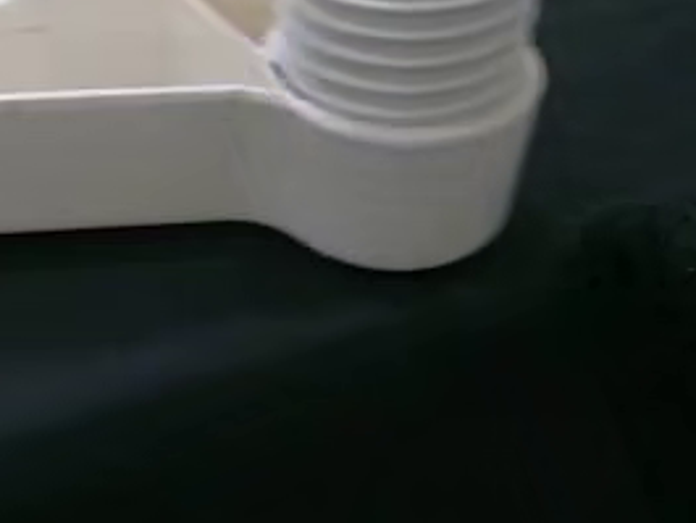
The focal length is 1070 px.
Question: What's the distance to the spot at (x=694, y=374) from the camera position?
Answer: around 88mm

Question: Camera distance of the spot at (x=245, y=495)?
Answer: around 220mm

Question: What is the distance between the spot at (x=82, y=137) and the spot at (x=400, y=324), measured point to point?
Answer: around 76mm

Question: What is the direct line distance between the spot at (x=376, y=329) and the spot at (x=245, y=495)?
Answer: around 43mm

